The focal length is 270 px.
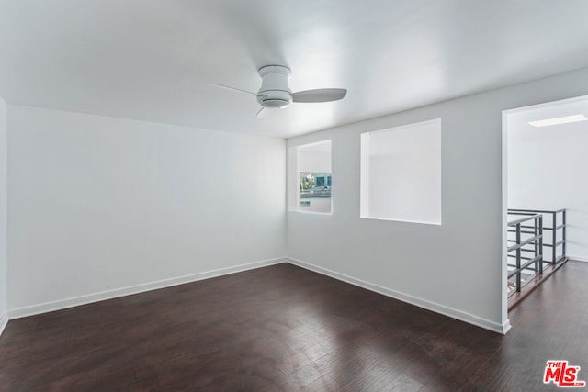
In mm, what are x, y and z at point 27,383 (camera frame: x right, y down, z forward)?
(-2002, 1406, 2061)

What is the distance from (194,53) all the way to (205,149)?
265 cm

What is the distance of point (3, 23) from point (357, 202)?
12.7ft

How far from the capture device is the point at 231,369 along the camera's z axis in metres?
2.20

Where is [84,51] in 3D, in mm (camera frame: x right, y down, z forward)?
(-1486, -1021, 1944)

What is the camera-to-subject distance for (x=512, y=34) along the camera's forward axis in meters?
1.75

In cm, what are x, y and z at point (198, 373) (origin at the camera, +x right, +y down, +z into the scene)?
(-75, 139, 216)

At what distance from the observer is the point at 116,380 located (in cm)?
208

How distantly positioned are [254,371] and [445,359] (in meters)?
1.57

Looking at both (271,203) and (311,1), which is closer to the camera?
(311,1)

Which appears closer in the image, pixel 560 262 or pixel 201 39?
pixel 201 39

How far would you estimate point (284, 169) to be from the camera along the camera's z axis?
5.50 m

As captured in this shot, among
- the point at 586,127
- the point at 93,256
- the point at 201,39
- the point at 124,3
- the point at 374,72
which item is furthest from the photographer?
the point at 586,127

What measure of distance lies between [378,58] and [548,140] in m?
5.78

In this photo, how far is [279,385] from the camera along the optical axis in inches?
79.2

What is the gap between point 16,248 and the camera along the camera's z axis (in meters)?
3.17

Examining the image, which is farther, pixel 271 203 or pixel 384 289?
pixel 271 203

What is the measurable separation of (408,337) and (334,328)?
2.31 feet

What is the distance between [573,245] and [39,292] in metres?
8.81

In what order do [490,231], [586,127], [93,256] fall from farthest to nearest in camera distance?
[586,127]
[93,256]
[490,231]

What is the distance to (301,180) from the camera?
7523 mm

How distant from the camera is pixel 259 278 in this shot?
448cm

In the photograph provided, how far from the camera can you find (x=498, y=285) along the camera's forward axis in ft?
8.98
